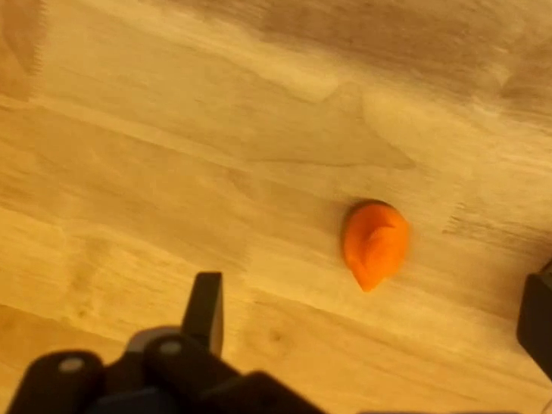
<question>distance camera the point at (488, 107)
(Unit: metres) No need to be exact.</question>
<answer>0.32 metres</answer>
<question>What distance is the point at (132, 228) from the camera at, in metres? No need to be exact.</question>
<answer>0.37 metres</answer>
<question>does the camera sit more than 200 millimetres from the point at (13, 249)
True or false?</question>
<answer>true</answer>
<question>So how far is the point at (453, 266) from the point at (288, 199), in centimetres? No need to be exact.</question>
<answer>11 centimetres</answer>
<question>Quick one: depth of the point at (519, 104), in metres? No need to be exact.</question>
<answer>0.32 metres</answer>
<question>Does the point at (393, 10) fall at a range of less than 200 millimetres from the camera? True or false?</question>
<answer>false</answer>
